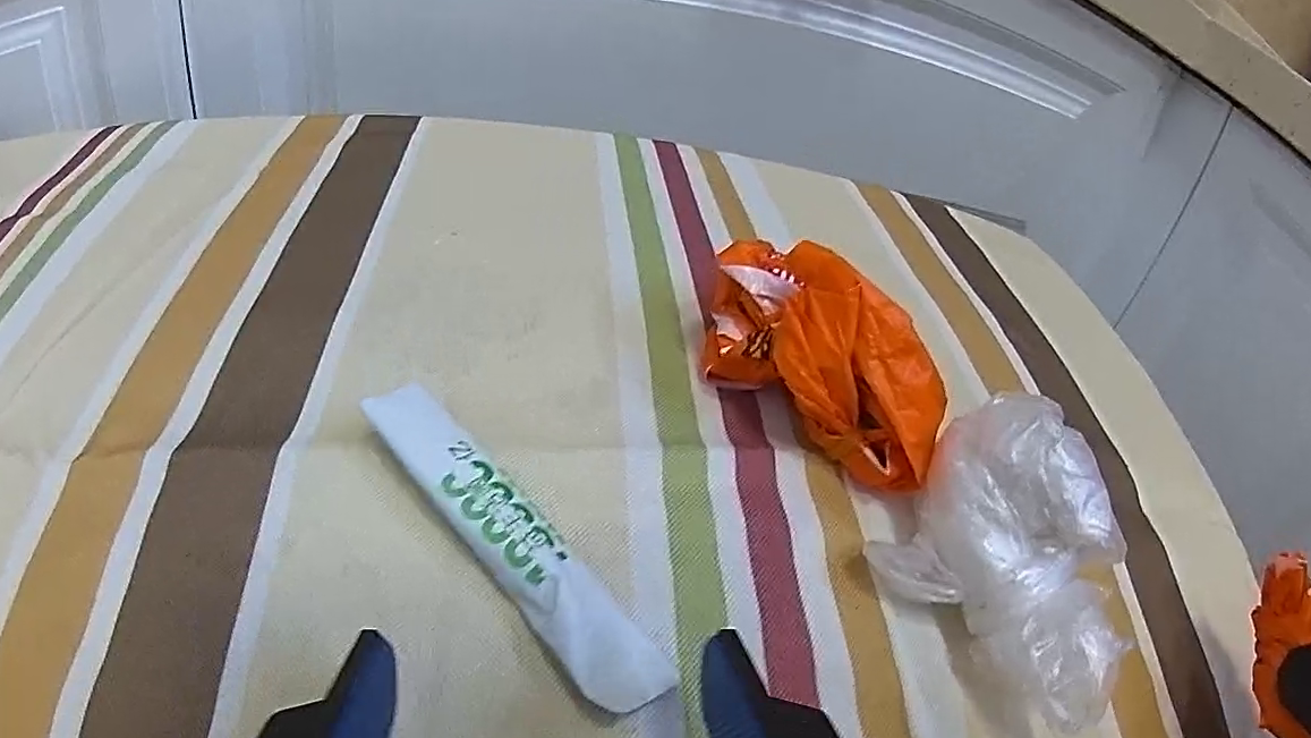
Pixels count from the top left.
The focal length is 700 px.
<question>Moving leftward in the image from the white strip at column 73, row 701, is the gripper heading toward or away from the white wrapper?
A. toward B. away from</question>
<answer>B. away from</answer>
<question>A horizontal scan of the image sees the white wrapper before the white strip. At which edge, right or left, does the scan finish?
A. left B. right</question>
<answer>A. left</answer>
